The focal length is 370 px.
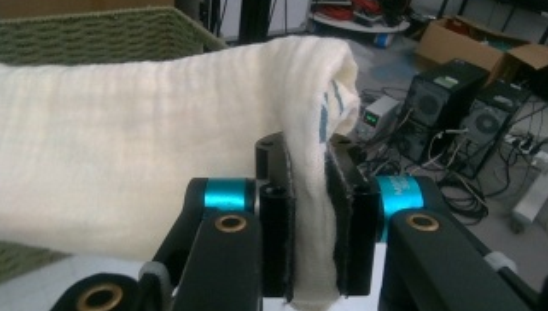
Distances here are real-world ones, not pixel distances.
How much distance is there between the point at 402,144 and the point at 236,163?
161.5cm

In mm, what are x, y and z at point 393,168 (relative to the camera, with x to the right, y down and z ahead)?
(514, 55, 1611)

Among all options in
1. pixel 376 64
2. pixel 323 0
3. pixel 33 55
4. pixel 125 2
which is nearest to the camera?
pixel 33 55

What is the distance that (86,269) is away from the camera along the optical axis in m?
0.310

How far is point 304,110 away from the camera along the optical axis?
9.8 cm

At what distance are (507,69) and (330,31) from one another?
1.207 m

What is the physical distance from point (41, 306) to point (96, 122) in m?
0.205

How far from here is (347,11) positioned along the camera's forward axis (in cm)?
279.6

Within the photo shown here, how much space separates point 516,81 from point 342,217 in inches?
104.67

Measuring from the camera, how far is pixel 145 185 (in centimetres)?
15.0

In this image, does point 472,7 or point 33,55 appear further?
point 472,7

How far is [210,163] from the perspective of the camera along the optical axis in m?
0.153

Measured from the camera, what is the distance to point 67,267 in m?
0.309

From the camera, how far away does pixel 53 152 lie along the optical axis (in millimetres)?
153

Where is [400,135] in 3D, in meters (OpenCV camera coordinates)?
(0.556, -0.087, 1.650)

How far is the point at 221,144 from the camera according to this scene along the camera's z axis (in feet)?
0.499

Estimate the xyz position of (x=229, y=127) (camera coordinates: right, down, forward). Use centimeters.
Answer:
(-1.8, -1.1, 15.0)

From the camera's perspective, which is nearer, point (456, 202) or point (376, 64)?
point (456, 202)

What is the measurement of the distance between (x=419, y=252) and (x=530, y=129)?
7.866 feet

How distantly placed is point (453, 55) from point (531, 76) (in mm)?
468

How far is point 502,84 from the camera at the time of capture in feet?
5.297

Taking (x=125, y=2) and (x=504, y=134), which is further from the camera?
(x=125, y=2)

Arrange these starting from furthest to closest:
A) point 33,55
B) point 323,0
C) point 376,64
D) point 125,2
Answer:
point 323,0, point 376,64, point 125,2, point 33,55
